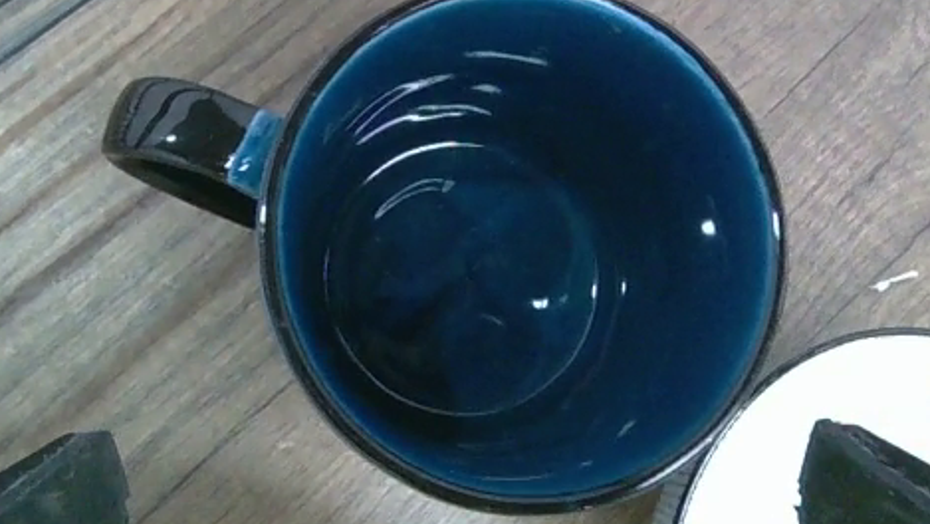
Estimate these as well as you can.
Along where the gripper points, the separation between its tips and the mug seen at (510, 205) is 11.5 centimeters.
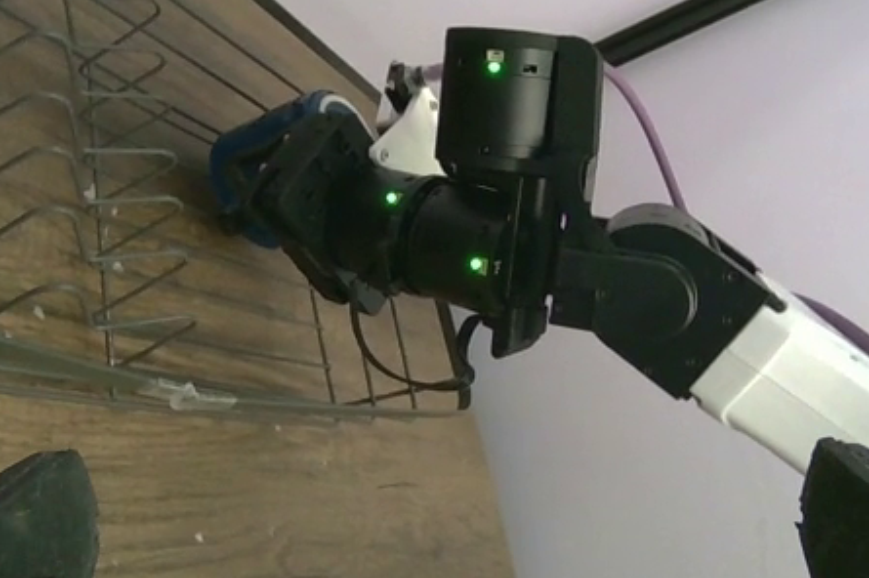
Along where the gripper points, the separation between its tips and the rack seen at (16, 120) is 31.3 centimeters.
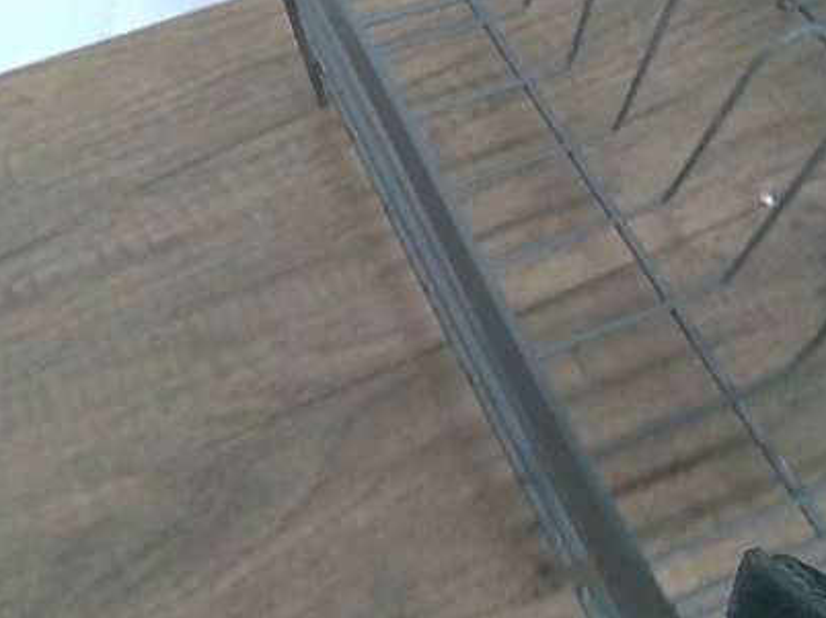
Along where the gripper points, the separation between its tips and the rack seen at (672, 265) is 16.7 centimeters.
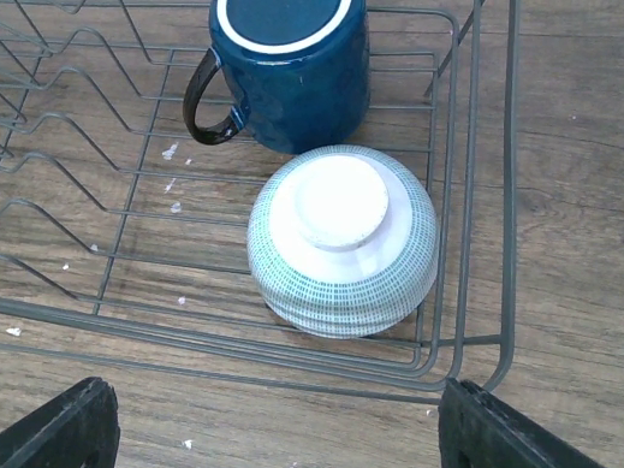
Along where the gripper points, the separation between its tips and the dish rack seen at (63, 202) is 24.6 centimeters.
